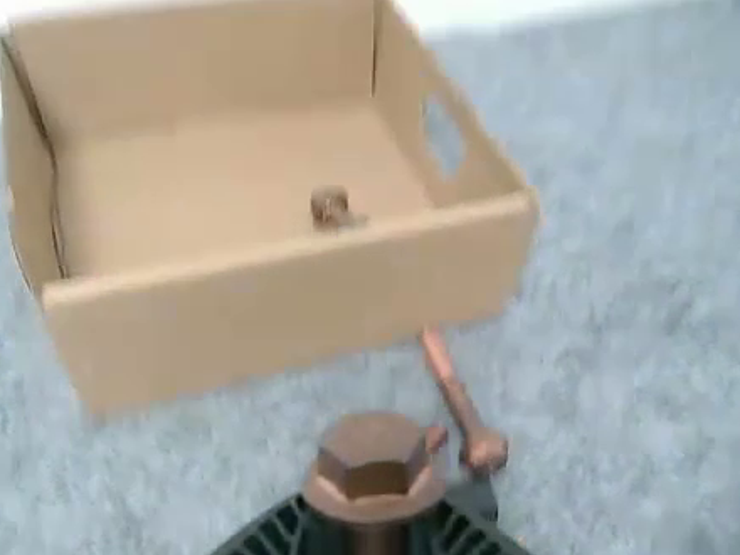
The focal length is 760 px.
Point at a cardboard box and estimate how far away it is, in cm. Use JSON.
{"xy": [174, 133], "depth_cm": 41.5}
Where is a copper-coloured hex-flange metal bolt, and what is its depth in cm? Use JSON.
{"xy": [372, 481], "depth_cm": 11.4}
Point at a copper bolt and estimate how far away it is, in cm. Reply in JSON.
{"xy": [483, 453], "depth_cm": 29.5}
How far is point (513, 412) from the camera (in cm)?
32.7
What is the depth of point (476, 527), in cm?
11.1
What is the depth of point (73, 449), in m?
0.296
